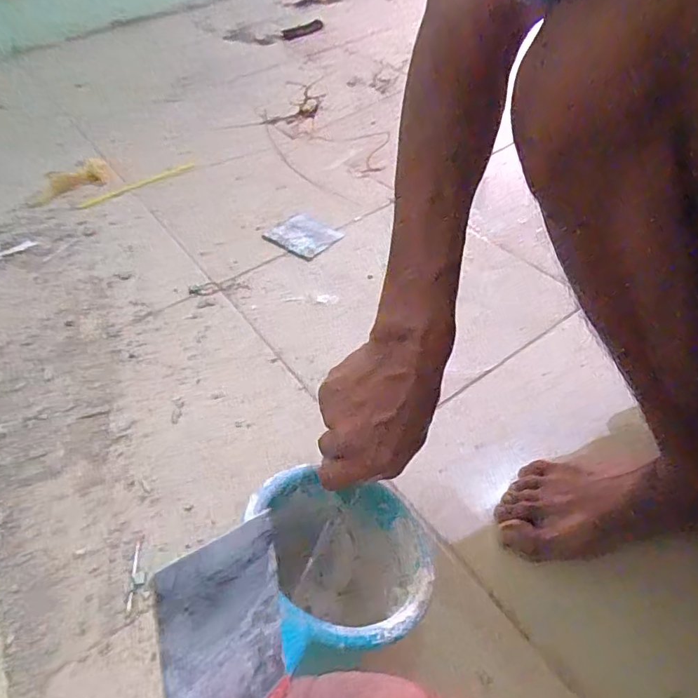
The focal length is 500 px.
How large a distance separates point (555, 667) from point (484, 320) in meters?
0.400

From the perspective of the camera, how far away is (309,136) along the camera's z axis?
120.6cm

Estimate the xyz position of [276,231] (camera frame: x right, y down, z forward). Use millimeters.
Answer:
(-129, -211, 897)

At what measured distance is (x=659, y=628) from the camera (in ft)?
1.333

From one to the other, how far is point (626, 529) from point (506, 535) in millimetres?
105

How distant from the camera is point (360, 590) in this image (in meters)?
0.443

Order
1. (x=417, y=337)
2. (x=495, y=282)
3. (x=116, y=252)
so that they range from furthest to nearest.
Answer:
(x=116, y=252)
(x=495, y=282)
(x=417, y=337)

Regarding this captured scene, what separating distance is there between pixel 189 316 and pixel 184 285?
0.237 ft

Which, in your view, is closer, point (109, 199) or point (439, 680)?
point (439, 680)

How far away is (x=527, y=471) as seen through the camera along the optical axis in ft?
1.714

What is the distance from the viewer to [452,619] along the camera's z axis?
17.62 inches

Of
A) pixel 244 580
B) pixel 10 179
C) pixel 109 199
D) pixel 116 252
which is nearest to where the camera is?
pixel 244 580

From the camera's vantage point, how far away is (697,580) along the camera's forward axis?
41.1 centimetres

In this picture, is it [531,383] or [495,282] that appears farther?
[495,282]

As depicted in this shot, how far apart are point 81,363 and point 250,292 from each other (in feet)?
0.840

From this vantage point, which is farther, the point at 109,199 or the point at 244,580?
the point at 109,199

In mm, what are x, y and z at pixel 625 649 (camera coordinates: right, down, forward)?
(228, 247, 407)

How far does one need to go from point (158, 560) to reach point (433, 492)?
29.1cm

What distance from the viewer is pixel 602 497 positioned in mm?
469

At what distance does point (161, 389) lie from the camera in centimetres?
65.5

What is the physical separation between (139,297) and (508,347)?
0.562 meters

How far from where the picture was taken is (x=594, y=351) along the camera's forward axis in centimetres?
63.2

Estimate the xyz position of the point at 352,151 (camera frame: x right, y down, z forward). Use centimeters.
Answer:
(0.8, -43.8, 111.3)
